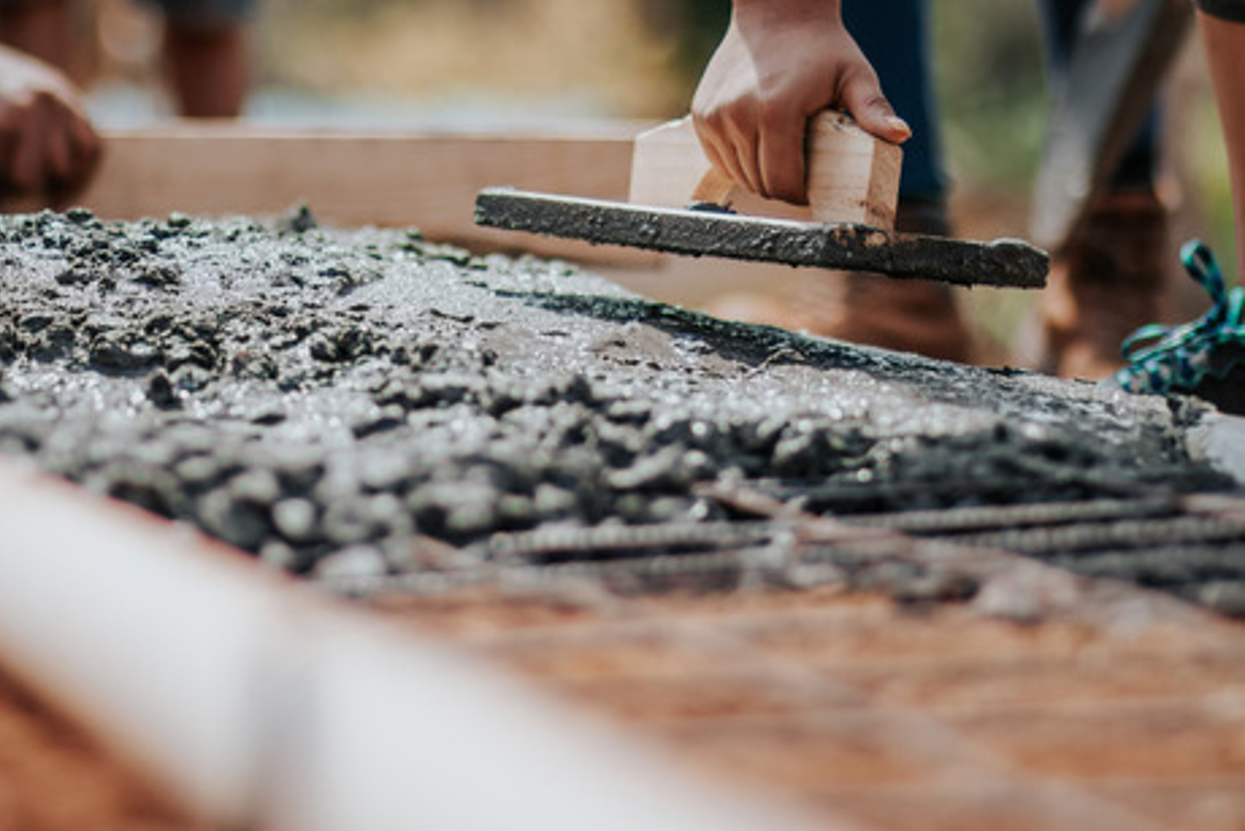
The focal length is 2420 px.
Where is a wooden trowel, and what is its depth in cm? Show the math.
Location: (772, 226)
Edge pixels: (480, 193), (1043, 253)
Apparent span = sqrt((1043 - 480)**2 + (253 - 193)**2) = 566 px
True span ~ 28.0 cm
Distance from the camera = focal length * true span / apparent span = 2420 * 28.0 / 566 = 119.7 cm
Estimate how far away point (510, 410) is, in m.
1.029
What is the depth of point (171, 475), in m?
0.936
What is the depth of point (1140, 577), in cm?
89.6
